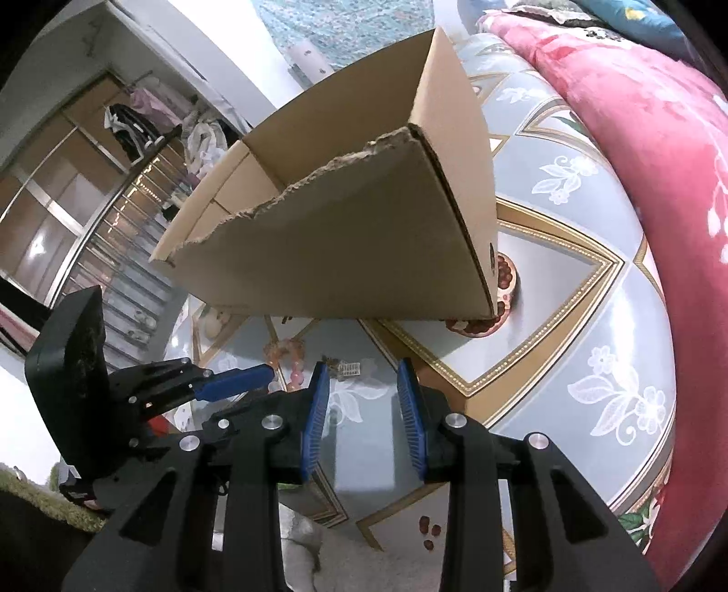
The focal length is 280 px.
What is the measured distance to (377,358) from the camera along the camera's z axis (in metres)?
0.171

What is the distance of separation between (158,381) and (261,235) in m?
0.136

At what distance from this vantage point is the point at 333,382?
0.589 ft

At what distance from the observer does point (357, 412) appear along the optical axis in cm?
15.9

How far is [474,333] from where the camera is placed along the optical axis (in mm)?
145

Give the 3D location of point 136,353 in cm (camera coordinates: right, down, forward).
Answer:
(-200.9, 46.8, 188.4)

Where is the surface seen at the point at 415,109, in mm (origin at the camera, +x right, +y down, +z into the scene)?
(15, -52, 62)

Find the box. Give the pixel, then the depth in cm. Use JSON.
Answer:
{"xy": [364, 237], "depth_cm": 10.4}

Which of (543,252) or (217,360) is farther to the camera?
(217,360)

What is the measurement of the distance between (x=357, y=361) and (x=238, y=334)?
0.157 meters

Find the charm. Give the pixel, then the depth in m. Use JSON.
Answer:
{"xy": [348, 367], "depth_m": 0.179}

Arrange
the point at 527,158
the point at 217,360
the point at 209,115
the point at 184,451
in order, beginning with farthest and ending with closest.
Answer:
1. the point at 209,115
2. the point at 217,360
3. the point at 527,158
4. the point at 184,451

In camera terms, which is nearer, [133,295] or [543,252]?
[543,252]

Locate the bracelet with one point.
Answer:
(287, 358)

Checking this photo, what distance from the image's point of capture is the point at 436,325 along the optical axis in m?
0.161

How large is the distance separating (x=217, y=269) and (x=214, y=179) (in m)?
0.192

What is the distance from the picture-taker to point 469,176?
0.098 meters

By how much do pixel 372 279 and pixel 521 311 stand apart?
83 millimetres

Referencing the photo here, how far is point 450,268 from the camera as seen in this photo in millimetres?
109

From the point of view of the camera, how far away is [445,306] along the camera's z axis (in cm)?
14.2
